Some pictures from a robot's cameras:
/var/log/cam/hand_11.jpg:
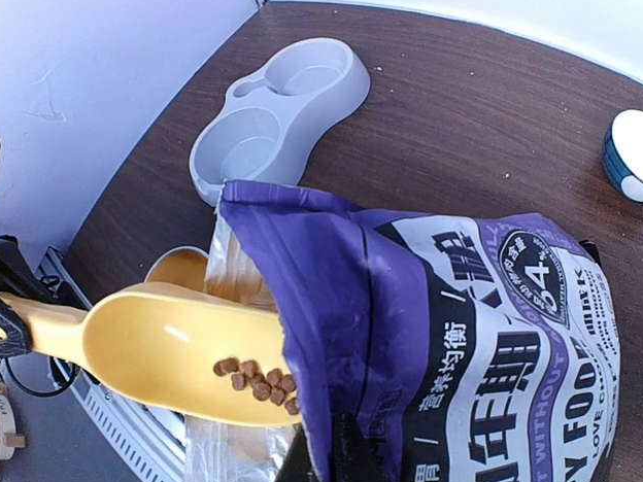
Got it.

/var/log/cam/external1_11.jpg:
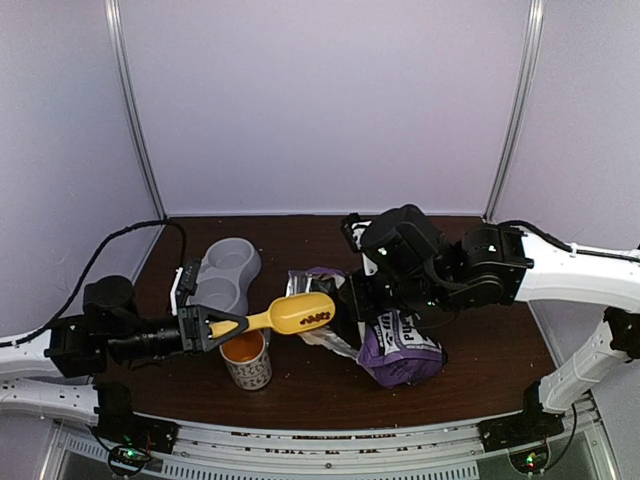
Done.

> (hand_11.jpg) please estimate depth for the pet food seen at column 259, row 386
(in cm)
15.0
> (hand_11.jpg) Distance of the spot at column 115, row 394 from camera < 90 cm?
Yes.
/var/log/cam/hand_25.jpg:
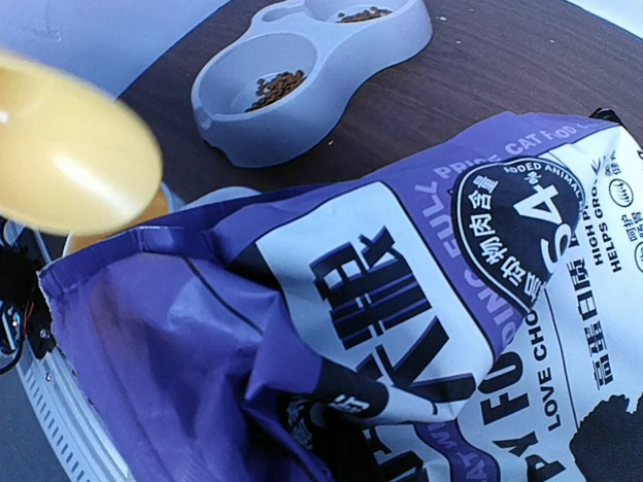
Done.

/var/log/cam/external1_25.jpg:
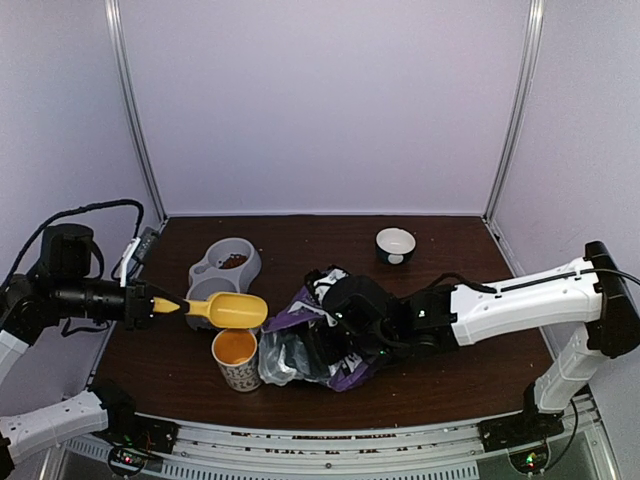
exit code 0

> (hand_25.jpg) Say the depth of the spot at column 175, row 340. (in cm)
6.8
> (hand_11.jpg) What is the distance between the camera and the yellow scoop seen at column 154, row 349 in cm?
14.9
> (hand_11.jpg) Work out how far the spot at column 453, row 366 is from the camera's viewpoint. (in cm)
12.4
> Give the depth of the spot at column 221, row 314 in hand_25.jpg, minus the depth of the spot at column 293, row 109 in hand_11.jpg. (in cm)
-34.5
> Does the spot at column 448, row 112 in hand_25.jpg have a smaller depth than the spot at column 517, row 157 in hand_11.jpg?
Yes.
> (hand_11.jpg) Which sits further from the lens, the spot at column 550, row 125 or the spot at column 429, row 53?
spot at column 429, row 53
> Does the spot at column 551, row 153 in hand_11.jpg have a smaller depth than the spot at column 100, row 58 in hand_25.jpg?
Yes.
